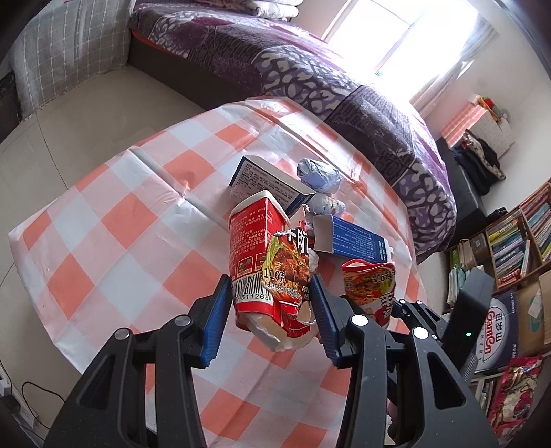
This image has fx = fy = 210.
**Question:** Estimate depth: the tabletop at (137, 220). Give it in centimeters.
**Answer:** The depth is 21.3 cm.

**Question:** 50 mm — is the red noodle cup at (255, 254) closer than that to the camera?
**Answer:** No.

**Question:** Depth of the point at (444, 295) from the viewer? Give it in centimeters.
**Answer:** Close to 88.5 cm.

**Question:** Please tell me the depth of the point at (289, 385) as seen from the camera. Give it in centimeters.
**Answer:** The camera is 19.8 cm from the point at (289, 385).

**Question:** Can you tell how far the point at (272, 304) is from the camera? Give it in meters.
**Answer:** It's about 0.098 m away.

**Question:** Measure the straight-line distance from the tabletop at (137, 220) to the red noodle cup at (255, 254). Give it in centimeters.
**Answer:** Roughly 18.2 cm in a straight line.

